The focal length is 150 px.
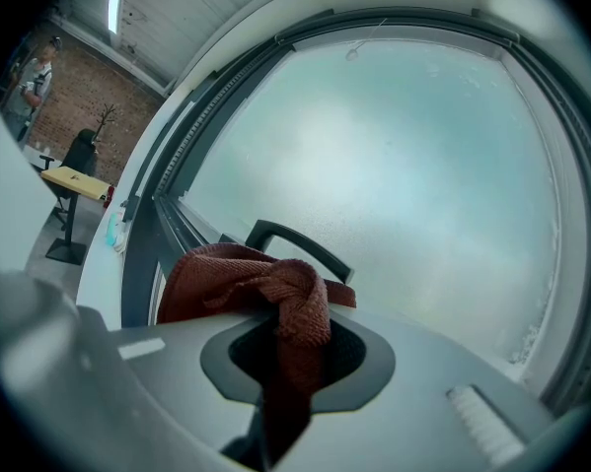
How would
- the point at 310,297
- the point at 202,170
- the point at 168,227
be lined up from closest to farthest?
the point at 310,297 → the point at 168,227 → the point at 202,170

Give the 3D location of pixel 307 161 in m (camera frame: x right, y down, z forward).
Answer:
(0.017, -0.110, 0.204)

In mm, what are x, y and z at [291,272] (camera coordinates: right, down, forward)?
(-2, 20, 82)

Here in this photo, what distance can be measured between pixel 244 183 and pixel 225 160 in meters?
0.133

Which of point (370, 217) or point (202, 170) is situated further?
point (202, 170)

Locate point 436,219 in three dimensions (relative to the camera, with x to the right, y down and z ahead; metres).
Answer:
(0.144, -0.016, 0.116)

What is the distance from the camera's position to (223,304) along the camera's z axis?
89mm

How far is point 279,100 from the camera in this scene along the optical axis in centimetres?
29.3

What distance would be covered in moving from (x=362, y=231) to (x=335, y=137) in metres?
0.148

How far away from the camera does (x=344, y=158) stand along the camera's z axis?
0.177 meters

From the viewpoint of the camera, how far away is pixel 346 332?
6.5 cm

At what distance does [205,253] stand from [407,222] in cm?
18.2

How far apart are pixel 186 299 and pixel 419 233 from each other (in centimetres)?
20.5

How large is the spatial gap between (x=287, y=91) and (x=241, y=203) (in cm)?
32.9

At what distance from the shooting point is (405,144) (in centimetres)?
14.3

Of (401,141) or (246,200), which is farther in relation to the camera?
(246,200)

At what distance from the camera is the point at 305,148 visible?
0.696ft

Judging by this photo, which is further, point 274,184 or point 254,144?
point 254,144

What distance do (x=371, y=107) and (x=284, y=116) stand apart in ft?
0.573

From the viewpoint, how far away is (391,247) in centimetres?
13.3

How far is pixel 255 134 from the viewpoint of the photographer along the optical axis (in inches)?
11.49

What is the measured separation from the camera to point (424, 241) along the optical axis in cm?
11.8

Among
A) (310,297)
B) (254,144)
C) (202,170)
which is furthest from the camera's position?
(202,170)
